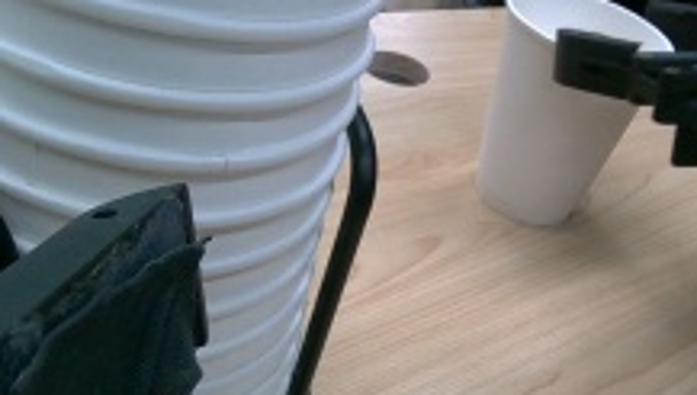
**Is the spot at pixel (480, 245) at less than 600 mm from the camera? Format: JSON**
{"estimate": true}

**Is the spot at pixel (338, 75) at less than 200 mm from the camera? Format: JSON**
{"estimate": true}

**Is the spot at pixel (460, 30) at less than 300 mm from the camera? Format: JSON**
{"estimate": false}

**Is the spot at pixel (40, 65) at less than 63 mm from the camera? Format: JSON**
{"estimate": false}

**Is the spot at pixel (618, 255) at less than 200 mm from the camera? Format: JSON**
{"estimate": false}

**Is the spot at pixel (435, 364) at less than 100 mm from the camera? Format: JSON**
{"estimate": false}

